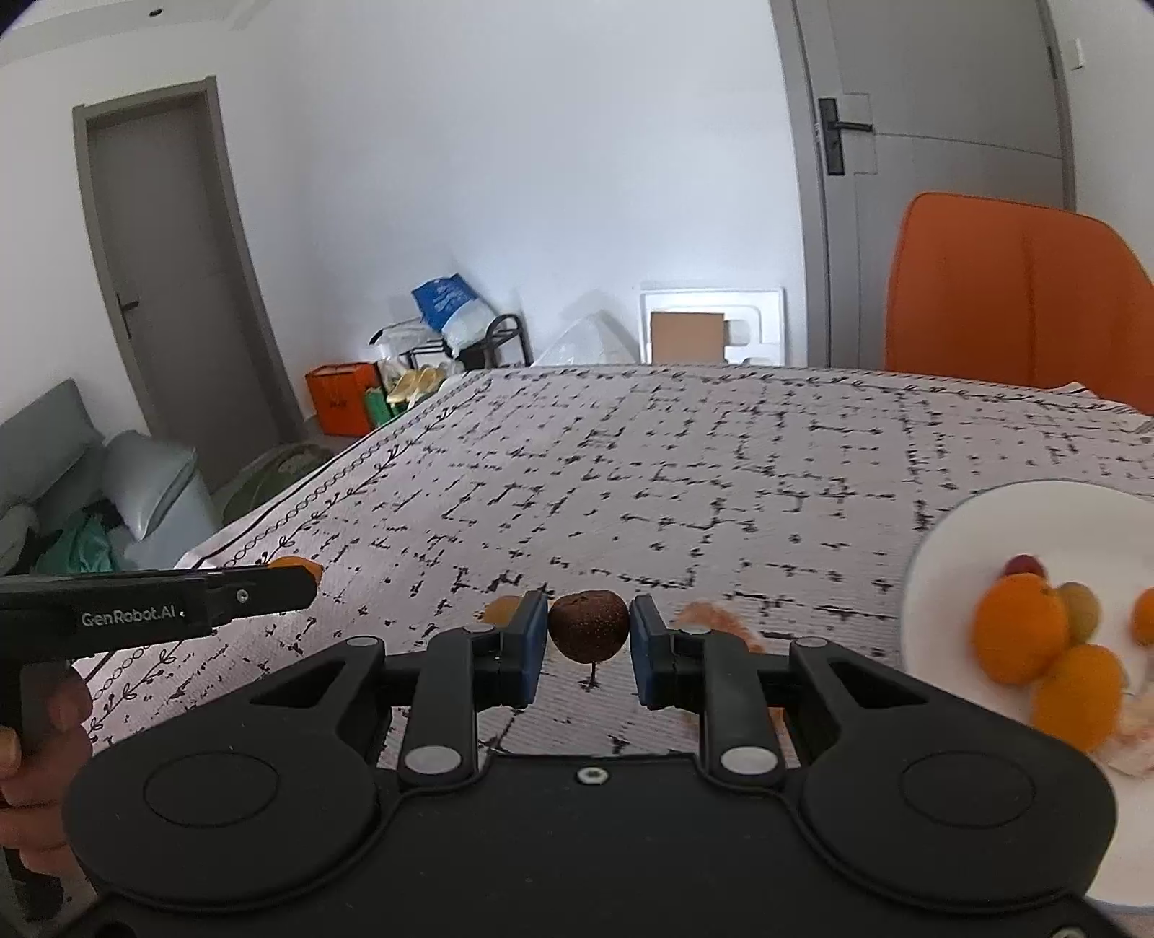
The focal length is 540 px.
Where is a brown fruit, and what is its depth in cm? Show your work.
Location: (586, 623)
Edge pixels: (588, 591), (588, 663)
Span in pixels = 663 - 591 = 72 px
Actual span ≈ 1.8 cm
Depth = focal length * actual span / span in pixels = 540 * 1.8 / 72 = 13.5 cm
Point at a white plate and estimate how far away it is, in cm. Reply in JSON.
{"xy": [963, 552], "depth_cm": 18.0}
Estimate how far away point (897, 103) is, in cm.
103.1
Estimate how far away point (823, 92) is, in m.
1.11
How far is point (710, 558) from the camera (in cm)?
24.5
